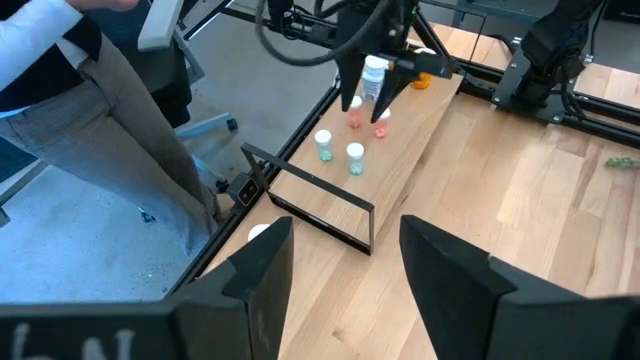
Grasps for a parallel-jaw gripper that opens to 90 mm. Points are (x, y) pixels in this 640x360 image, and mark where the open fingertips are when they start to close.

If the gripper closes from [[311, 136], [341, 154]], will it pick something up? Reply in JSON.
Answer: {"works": true}

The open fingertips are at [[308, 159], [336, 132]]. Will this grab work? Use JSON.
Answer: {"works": true}

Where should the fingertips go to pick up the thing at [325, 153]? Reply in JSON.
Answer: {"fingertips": [[314, 154], [333, 138]]}

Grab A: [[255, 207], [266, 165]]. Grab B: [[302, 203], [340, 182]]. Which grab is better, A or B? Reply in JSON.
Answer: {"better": "B", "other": "finger_hits_object"}

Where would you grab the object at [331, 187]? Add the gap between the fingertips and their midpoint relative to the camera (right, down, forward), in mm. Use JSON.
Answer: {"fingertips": [[296, 198], [316, 173]], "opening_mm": 45, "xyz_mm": [-17, 12, 437]}

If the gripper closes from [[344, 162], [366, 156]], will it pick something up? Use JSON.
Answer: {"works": true}

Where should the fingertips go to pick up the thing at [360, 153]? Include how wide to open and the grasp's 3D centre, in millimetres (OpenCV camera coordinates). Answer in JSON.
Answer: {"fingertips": [[342, 160], [370, 160]], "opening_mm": 45, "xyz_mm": [61, -27, 532]}

